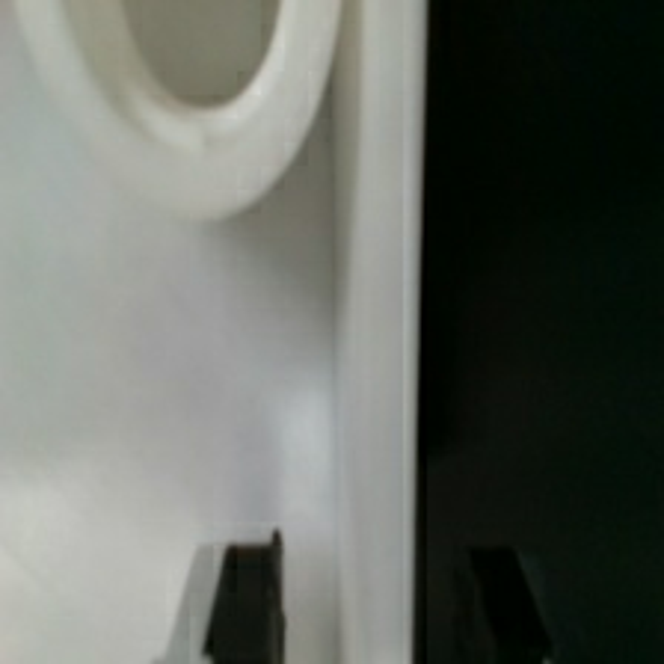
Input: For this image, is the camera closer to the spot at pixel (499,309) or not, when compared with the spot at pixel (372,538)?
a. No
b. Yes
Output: a
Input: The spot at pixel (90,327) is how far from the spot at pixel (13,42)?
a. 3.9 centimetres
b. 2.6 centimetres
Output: b
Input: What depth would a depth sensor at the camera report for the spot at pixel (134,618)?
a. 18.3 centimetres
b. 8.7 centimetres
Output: b
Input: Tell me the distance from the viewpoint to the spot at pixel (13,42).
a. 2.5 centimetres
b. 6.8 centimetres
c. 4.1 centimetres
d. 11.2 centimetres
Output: b
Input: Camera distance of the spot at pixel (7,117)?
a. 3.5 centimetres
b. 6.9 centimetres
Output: b
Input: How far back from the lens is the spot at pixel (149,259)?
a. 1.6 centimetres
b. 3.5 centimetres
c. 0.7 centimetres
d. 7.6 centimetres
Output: d
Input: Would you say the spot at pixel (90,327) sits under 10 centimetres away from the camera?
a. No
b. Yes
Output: b
